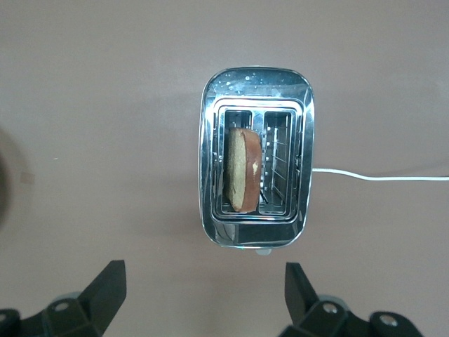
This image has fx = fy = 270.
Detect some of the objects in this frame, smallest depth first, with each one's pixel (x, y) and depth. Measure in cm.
1. bread slice: [244, 152]; 31.7 cm
2. silver metal toaster: [277, 104]; 35.2 cm

